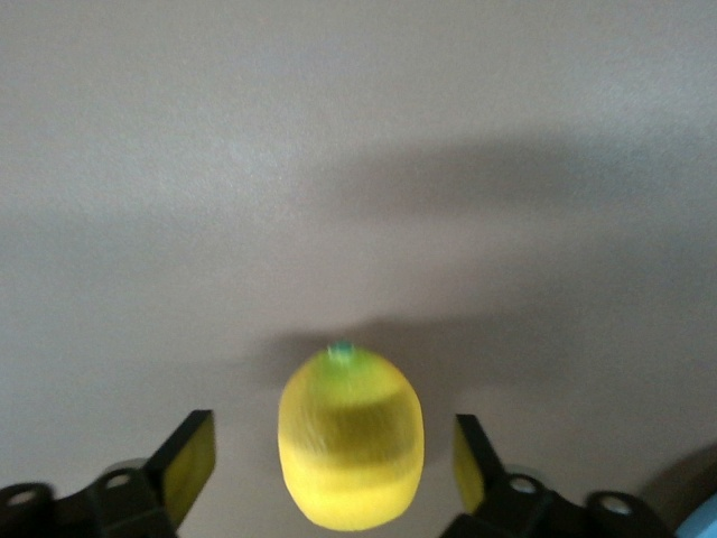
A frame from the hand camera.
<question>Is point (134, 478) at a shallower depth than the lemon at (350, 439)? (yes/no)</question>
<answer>yes</answer>
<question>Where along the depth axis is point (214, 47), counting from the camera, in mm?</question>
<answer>187 millimetres.</answer>
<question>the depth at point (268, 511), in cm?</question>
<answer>I'd say 24.0 centimetres.</answer>
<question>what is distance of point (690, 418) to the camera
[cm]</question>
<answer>About 21.4 centimetres.</answer>
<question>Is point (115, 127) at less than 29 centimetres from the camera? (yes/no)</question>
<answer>yes</answer>
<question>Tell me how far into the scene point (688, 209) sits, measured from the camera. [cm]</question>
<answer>I'd estimate 19.2 centimetres.</answer>
